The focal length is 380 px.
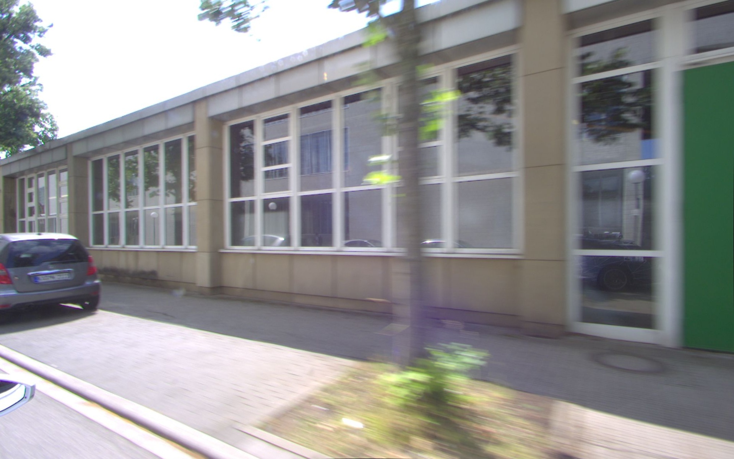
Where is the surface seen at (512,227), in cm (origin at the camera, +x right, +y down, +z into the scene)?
(232, -14, 602)

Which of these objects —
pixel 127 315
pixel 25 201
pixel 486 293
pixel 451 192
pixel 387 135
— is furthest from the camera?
pixel 25 201

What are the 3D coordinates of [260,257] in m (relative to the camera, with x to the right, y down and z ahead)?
(-2.48, 0.48, 8.66)

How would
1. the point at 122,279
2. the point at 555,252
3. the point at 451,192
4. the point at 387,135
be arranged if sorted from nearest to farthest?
the point at 387,135, the point at 555,252, the point at 451,192, the point at 122,279

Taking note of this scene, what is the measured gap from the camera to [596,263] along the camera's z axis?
5731 millimetres

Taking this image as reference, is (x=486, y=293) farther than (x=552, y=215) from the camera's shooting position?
Yes

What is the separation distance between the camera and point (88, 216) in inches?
535

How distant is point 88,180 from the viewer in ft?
44.6

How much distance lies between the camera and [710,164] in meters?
4.57

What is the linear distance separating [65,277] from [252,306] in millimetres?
3505

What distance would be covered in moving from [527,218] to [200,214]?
24.9ft

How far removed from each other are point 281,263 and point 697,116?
23.9 ft

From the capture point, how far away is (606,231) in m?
5.20

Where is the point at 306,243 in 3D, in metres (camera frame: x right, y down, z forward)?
(-1.48, 0.16, 9.07)

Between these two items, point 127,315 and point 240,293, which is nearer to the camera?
point 127,315

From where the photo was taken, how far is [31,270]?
651cm

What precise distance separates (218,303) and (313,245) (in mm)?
2551

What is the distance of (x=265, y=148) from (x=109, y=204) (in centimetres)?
787

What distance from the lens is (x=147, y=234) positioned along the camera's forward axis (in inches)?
463

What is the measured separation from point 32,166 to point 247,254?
1313 cm

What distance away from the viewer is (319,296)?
7743mm

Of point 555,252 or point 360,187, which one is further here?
point 360,187

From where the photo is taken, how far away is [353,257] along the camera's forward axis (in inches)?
285
